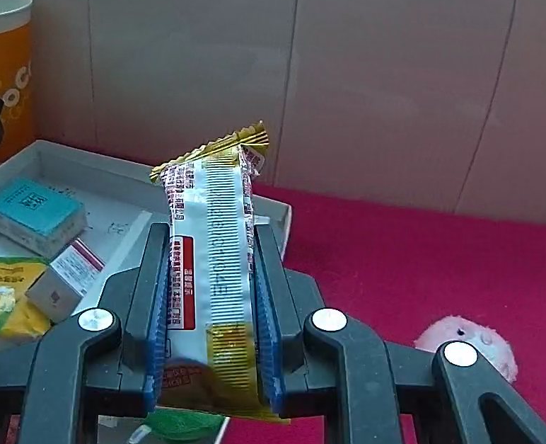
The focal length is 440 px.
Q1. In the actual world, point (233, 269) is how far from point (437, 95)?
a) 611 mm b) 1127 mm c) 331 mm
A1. c) 331 mm

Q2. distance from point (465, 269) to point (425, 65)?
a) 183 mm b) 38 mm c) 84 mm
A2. a) 183 mm

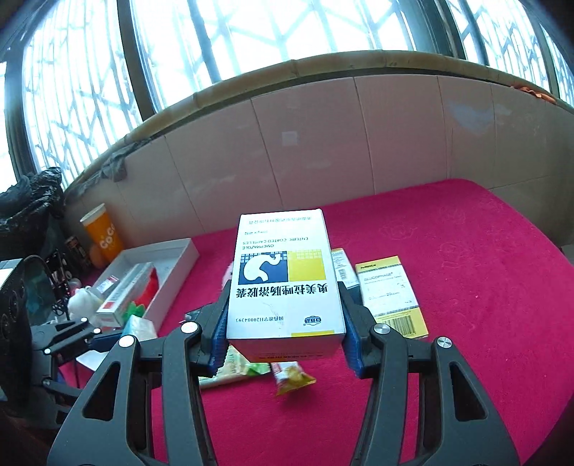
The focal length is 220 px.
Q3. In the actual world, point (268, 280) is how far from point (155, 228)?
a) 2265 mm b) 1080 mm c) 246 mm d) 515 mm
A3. d) 515 mm

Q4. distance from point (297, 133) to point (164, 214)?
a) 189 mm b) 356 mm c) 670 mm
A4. b) 356 mm

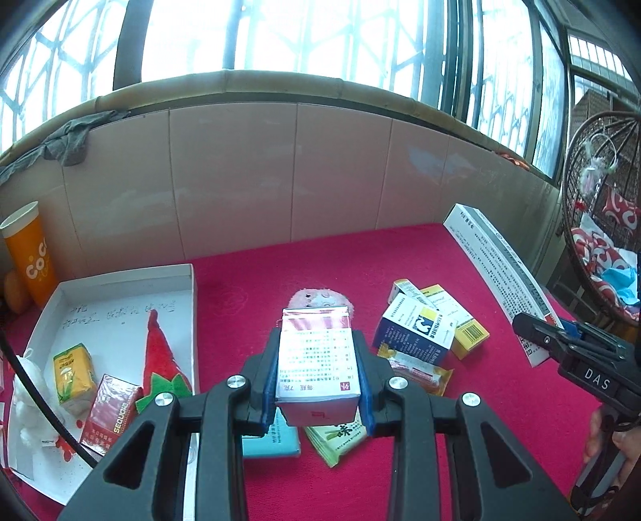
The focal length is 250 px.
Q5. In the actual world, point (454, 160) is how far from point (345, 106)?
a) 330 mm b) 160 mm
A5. a) 330 mm

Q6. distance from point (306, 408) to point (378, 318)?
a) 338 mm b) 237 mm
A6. b) 237 mm

